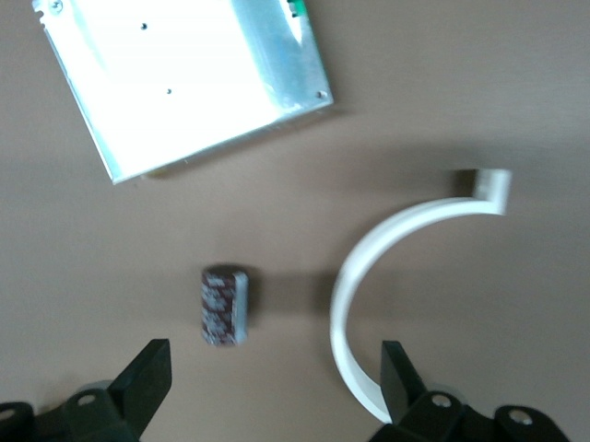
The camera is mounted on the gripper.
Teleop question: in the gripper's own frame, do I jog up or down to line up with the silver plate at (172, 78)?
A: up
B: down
A

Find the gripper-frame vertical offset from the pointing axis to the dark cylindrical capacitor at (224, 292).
1.6 centimeters up

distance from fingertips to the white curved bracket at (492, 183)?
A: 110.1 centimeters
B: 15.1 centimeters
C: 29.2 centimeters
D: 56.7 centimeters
B

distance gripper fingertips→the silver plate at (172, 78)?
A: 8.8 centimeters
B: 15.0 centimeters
B

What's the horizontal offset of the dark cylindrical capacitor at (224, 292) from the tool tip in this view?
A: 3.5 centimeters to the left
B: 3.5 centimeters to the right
A

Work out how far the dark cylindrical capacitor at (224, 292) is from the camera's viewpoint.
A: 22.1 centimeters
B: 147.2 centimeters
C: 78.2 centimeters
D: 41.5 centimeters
A

